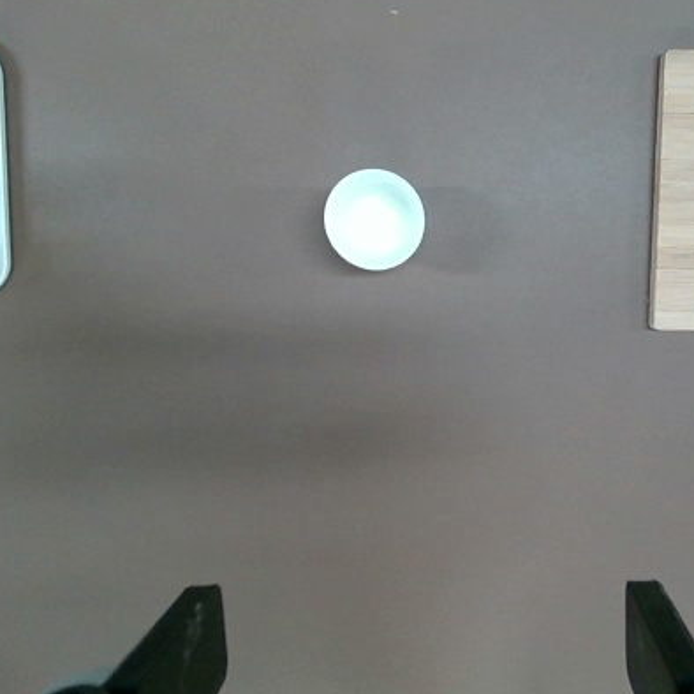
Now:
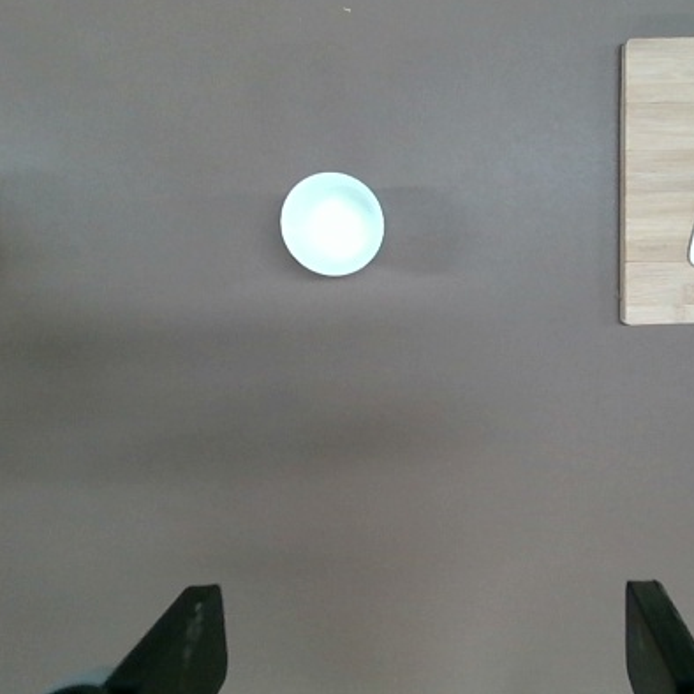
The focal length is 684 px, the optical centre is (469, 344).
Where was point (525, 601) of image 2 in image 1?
[544, 599]
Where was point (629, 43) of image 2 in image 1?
[668, 54]
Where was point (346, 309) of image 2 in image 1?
[380, 304]
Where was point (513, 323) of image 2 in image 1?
[543, 324]
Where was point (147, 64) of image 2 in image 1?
[197, 58]
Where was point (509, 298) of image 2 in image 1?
[541, 299]
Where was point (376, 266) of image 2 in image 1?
[413, 263]
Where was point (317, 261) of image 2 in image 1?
[358, 256]
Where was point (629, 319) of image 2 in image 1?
[657, 325]
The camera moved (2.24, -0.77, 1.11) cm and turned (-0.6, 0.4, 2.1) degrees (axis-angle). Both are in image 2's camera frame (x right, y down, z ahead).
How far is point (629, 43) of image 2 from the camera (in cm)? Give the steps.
In image 1: (668, 54)
Lens distortion: small
Corrected for the turn = (668, 54) rotated by (0.6, -0.4, -2.1) degrees = (653, 39)
Shift in x = 653 - 629 = 24 px
Pixels from centre = 653 - 469 = 184 px
Depth = (focal length * move right - pixels from centre * move ahead) / shift = (684 * 2.24 - 184 * 1.11) / 24 = (1532.16 - 204.24) / 24 = 1327.92 / 24 = 55.3 cm
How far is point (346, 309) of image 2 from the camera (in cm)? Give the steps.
In image 1: (380, 304)
Lens distortion: small
Corrected for the turn = (380, 304) rotated by (0.6, -0.4, -2.1) degrees = (374, 300)
Shift in x = 374 - 346 = 28 px
Pixels from centre = 374 - 469 = -95 px
Depth = (focal length * move right - pixels from centre * move ahead) / shift = (684 * 2.24 - (-95) * 1.11) / 28 = (1532.16 - (-105.45)) / 28 = 1637.61 / 28 = 58.5 cm
